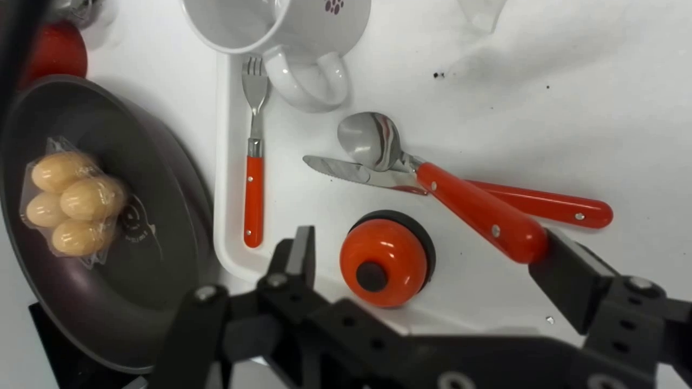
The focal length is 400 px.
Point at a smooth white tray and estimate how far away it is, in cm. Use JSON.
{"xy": [223, 162], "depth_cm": 35.1}
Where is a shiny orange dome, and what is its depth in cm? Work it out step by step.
Location: (392, 243)
Endpoints: (351, 231), (414, 294)
Size in pixels = √((414 − 351)² + (294 − 231)²) = 89 px
Physical size ≈ 6.3 cm
Depth = focal length × physical size / size in pixels = 400 × 6.3 / 89 = 28.3 cm
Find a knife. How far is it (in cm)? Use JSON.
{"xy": [532, 200], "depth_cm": 24.5}
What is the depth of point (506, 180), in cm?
26.5
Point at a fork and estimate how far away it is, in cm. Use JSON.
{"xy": [254, 189], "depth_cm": 35.5}
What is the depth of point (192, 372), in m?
0.081
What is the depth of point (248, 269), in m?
0.358
